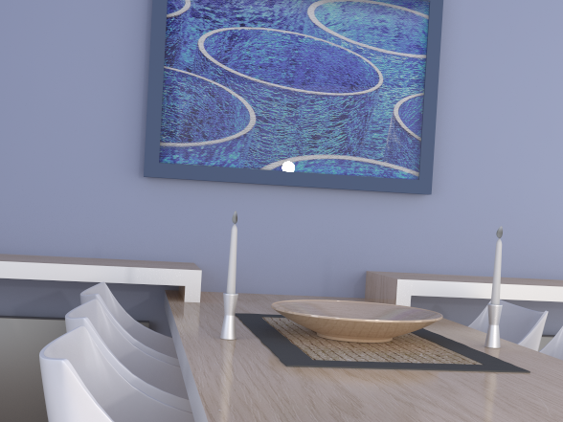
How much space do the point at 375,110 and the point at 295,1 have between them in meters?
0.58

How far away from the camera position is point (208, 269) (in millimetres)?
3650

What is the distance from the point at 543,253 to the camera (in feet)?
12.8

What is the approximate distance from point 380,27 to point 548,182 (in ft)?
3.46

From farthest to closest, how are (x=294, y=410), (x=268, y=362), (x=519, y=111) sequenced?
(x=519, y=111), (x=268, y=362), (x=294, y=410)

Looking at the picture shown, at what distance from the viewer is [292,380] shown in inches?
68.9

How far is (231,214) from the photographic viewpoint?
367 cm

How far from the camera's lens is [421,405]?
1.58m

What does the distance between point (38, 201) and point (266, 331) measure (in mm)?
1500

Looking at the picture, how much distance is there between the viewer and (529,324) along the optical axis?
306 centimetres

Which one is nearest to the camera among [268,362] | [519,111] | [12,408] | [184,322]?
[268,362]

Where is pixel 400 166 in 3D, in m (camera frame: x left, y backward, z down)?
(-0.52, -3.72, -0.20)

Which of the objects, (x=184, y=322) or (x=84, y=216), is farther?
(x=84, y=216)

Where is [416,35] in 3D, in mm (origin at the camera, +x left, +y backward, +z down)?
(-585, -3730, -761)

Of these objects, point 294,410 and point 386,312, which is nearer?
point 294,410

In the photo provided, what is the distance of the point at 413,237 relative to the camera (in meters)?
3.80

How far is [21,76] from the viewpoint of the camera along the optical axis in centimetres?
352

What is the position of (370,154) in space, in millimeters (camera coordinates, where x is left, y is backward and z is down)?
(-384, -3697, -244)

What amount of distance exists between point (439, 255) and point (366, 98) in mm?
784

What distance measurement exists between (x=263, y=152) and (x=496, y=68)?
114 centimetres

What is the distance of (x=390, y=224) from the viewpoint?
378 cm

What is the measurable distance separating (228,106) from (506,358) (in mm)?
1798
